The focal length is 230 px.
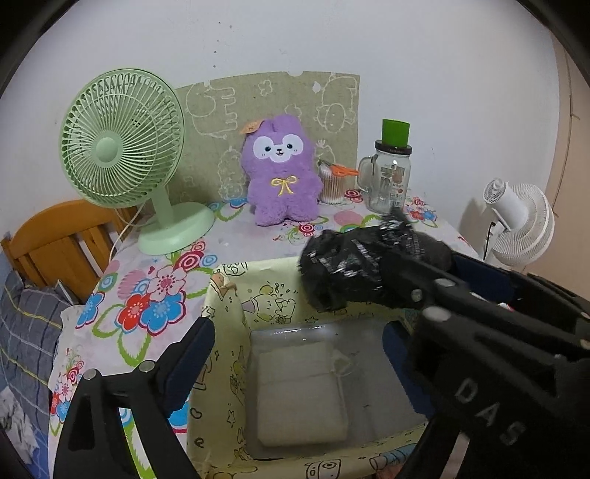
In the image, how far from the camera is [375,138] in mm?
460

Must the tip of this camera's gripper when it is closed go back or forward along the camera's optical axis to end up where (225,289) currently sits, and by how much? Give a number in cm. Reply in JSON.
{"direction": "forward", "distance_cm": 4.0}

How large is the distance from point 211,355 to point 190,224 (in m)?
0.33

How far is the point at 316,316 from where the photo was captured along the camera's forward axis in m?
0.21

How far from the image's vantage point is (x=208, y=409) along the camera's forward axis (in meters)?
0.10

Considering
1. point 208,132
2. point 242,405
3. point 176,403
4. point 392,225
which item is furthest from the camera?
point 208,132

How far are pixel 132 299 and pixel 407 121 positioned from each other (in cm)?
67.2

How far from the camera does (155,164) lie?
0.25 meters

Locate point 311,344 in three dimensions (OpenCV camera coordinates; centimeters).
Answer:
(1.3, 8.1, 19.9)

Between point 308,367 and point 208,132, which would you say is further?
point 208,132

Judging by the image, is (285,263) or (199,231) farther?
(199,231)

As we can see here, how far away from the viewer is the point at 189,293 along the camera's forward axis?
0.934 ft

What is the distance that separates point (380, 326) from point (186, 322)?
0.23 metres

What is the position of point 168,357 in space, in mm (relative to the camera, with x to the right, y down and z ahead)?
(-49, 38, 70)

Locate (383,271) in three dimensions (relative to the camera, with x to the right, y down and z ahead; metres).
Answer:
(0.043, 0.007, 0.107)

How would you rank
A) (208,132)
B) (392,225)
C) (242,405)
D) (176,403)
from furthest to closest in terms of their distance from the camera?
(208,132), (242,405), (392,225), (176,403)

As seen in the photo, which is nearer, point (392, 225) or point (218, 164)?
point (392, 225)

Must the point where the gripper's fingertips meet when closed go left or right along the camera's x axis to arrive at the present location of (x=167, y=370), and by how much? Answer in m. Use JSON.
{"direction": "left", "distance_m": 0.046}

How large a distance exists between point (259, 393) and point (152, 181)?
1.003ft

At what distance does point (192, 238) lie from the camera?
1.240ft

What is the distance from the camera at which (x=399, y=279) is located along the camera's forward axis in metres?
0.09

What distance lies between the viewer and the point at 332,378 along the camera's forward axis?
167 mm

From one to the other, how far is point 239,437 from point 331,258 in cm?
13.9

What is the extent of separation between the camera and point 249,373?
0.19 m

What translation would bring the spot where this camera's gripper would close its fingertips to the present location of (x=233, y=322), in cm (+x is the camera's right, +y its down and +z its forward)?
(-5.3, 1.9, 4.8)

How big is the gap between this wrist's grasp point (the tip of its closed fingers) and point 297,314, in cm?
8.1

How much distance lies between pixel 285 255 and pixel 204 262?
12.7cm
